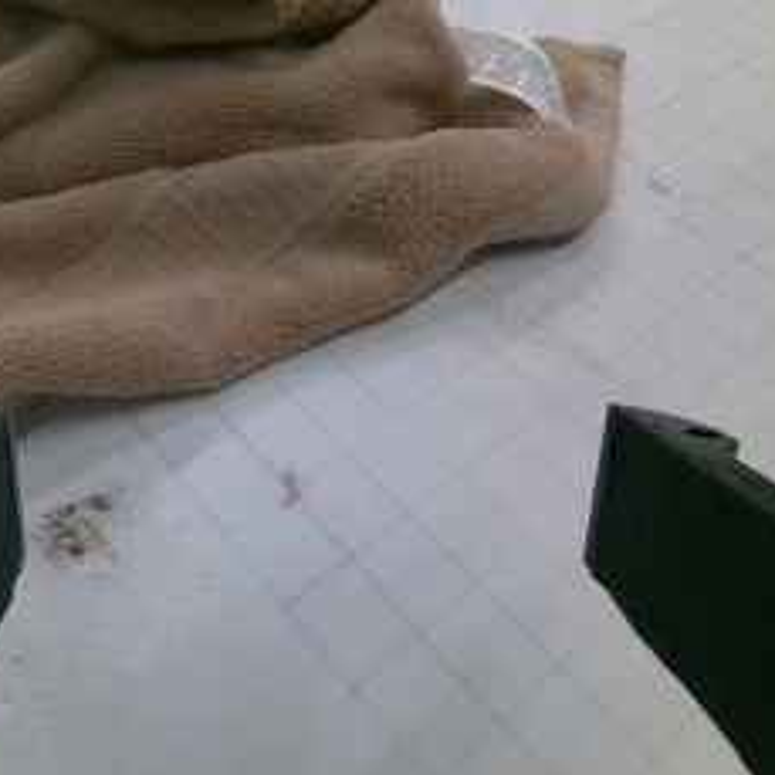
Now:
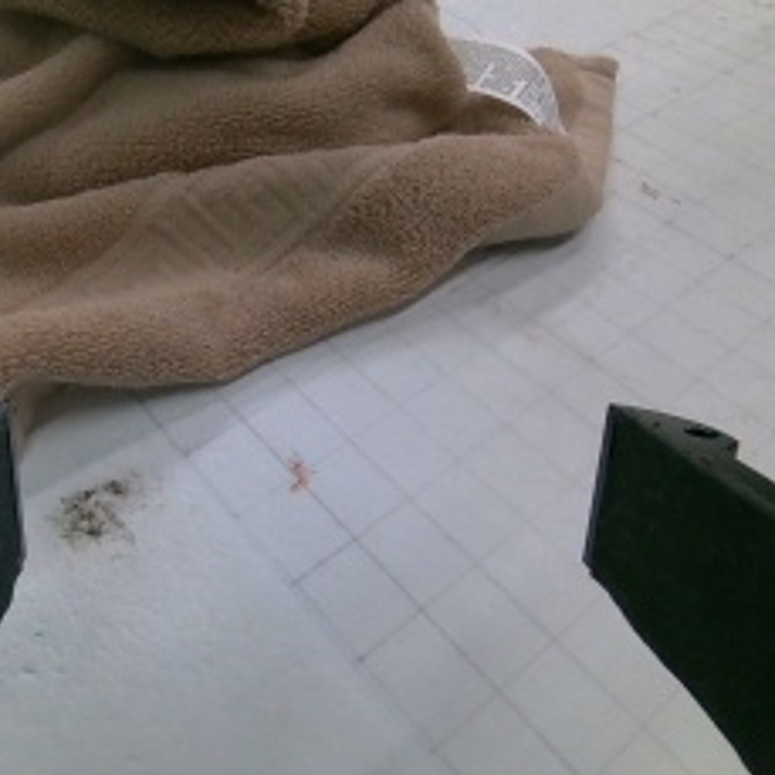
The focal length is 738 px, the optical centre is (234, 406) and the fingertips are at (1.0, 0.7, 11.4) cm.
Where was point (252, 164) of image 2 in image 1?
[243, 160]
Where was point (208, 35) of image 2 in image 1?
[198, 24]
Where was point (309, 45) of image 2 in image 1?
[304, 35]
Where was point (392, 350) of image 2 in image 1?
[391, 356]
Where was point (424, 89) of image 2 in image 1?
[425, 81]
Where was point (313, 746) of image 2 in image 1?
out of view
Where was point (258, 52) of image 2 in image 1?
[251, 42]
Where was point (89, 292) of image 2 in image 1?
[74, 295]
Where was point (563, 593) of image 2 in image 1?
[568, 617]
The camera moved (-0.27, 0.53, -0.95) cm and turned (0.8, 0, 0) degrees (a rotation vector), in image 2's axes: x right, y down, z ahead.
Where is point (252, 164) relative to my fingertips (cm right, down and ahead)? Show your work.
Same point in image 1: (243, 160)
Lens distortion: small
With the camera's turn undone = (243, 160) rotated by (-0.8, 0, 0) degrees = (243, 171)
Disparity in x = 243 - 252 = -9 px, too small to triangulate
Depth by eye ~ 23.4 cm
Right of the camera = (x - centre x) * depth / focal length = (252 - 234) * 23.4 / 738 = 0.6 cm
Down from the camera = (y - centre y) * depth / focal length = (164 - 406) * 23.4 / 738 = -7.7 cm
From the fingertips = (right, down, depth) - fingertips = (0.6, -7.7, 23.4) - (1.0, 0.7, 11.4) = (-0.4, -8.4, 12.0) cm
Is that point where the fingertips would close? no
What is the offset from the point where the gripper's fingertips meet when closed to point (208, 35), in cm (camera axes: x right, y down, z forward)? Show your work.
Same point in image 1: (198, 24)
Lens distortion: small
With the camera's turn undone = (198, 24) rotated by (-0.8, 0, 0) degrees = (198, 37)
Disparity in x = 198 - 208 = -10 px
Pixels from centre = 198 - 234 = -36 px
Depth = (focal length * move right - pixels from centre * move ahead) / disparity = (738 * (-0.27) - (-36) * (-0.95)) / (-10) = (-199.26 - 34.2) / (-10) = -233.46 / (-10) = 23.3 cm
Right of the camera = (x - centre x) * depth / focal length = (208 - 234) * 23.3 / 738 = -0.8 cm
Down from the camera = (y - centre y) * depth / focal length = (35 - 406) * 23.3 / 738 = -11.7 cm
From the fingertips = (right, down, depth) - fingertips = (-0.8, -11.7, 23.3) - (1.0, 0.7, 11.4) = (-1.8, -12.4, 11.9) cm
Is that point where the fingertips would close? no
